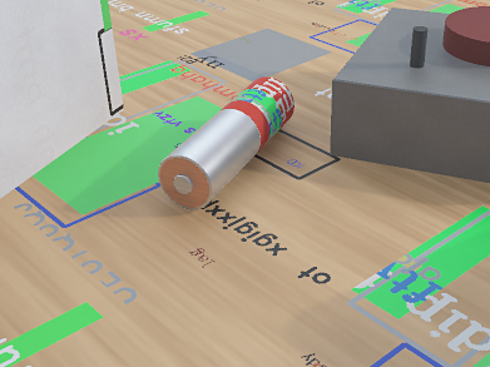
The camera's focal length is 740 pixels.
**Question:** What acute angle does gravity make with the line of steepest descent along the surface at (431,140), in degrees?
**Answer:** About 0°.

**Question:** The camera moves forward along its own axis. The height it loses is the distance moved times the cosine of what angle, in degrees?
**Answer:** About 59°.

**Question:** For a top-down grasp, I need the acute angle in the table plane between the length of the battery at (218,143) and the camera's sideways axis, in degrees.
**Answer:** About 64°.

